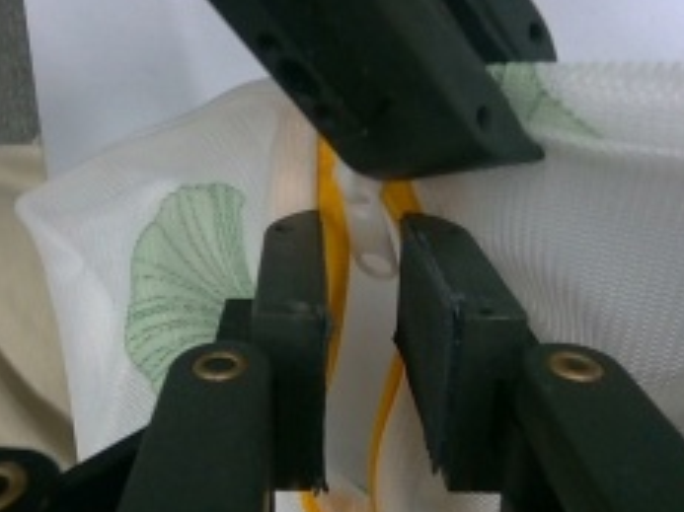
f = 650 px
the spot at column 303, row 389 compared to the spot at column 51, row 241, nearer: the spot at column 303, row 389
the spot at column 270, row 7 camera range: 6.6 cm
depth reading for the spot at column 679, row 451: 5.2 cm
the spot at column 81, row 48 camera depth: 17.7 cm
